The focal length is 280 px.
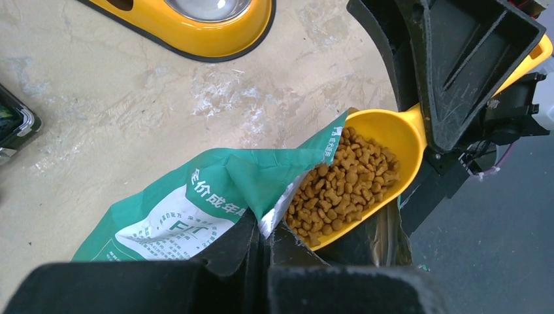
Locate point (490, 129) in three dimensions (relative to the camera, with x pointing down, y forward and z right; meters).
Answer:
(-0.047, 0.428, 0.322)

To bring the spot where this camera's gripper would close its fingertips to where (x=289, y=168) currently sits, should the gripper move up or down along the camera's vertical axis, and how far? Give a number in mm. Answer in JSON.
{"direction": "up", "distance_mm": 20}

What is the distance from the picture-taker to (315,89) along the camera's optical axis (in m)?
0.460

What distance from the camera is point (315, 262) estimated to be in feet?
0.246

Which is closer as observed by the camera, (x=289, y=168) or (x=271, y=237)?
(x=271, y=237)

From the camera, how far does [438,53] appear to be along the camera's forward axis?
16.0 cm

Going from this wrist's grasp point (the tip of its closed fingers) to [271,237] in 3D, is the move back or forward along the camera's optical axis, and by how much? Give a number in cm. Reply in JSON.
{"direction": "back", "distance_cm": 5.4}

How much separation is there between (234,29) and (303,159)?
0.330 m

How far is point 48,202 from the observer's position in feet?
1.177

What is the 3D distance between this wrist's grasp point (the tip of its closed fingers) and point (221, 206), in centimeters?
2.5

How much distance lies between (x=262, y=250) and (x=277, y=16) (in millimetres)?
448

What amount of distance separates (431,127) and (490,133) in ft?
1.170

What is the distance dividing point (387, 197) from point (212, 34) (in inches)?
13.19

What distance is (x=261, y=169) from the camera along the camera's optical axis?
137 millimetres

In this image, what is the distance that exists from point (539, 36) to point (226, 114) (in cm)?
35.1

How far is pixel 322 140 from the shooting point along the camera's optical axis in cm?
14.4

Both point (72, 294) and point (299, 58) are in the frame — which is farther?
point (299, 58)

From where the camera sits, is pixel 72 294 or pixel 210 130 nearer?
pixel 72 294

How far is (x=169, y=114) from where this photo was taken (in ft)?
1.320

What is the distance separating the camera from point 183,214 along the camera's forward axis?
0.164 meters

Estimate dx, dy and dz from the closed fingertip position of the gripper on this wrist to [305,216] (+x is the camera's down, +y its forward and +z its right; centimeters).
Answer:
(0.8, 1.2, 2.2)

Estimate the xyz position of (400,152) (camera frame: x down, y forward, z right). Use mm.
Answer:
(-4, 178, 76)

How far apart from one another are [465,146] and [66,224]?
644 mm

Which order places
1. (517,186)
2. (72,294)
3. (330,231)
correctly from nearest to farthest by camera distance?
(72,294)
(330,231)
(517,186)

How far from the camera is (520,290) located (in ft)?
1.727

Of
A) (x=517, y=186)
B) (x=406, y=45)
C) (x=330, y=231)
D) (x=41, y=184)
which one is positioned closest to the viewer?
(x=330, y=231)

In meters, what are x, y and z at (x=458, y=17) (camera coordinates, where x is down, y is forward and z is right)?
(-0.081, 0.159, 0.102)
